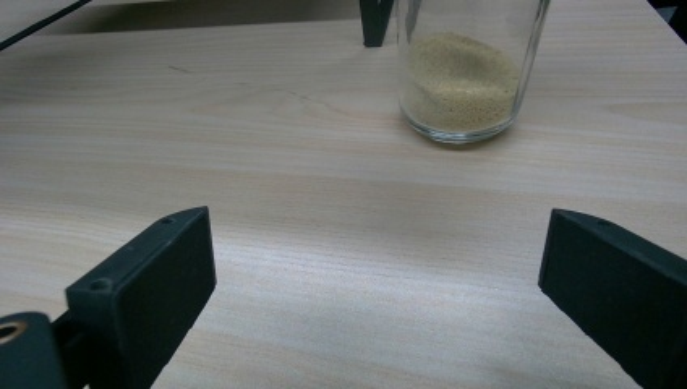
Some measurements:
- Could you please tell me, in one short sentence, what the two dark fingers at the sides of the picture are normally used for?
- They are normally used for gripping and holding objects.
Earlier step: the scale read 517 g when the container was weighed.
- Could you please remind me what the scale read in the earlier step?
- It read 517 g.
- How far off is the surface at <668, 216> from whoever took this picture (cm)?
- about 15.9 cm
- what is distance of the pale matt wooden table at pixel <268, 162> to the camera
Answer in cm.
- about 21.9 cm
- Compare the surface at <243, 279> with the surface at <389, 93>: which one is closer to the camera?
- the surface at <243, 279>
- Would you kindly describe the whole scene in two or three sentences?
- A pale tabletop with a wood-grain look fills most of the view, with two dark gripper fingers reaching in from the left and right edges. Near the top, to the right of centre, stands a clear container partly filled with a beige, grainy material. The space between the gripper fingers is empty.
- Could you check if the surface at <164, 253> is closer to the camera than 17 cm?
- yes
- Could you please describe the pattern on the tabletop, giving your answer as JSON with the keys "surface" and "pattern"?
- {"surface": "tabletop", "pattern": "wood grain"}
